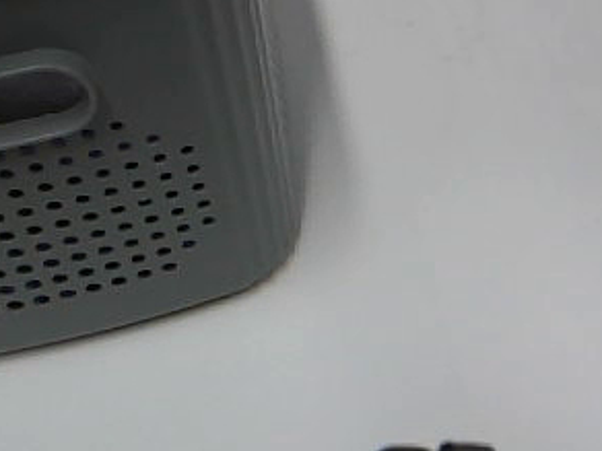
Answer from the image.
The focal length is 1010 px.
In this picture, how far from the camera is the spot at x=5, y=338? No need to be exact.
44 cm.
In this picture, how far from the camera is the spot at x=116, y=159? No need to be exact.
37 cm.
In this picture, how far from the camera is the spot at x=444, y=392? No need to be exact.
40 cm.
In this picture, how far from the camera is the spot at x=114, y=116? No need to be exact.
36 cm.
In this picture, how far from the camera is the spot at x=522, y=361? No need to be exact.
41 cm.
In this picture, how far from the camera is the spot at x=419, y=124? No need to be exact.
50 cm.
